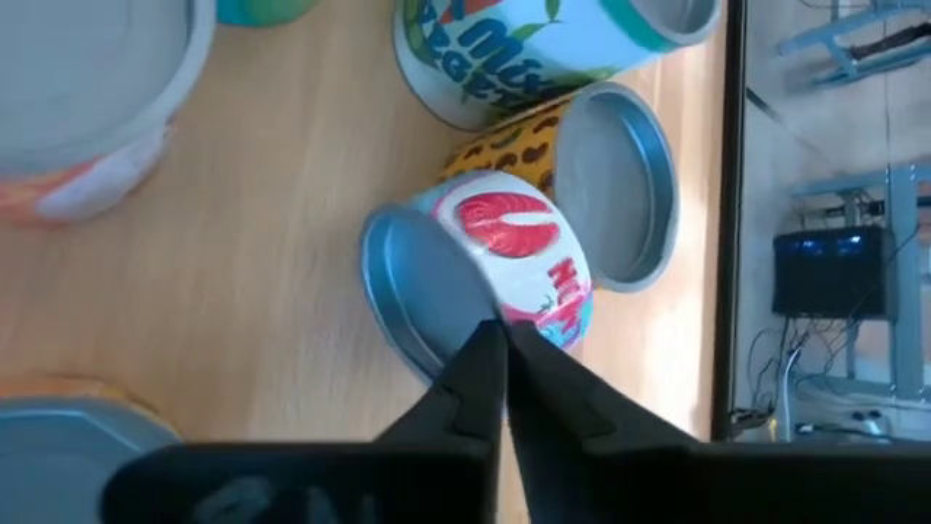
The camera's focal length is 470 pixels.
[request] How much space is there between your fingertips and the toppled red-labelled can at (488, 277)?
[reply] 0.019 metres.
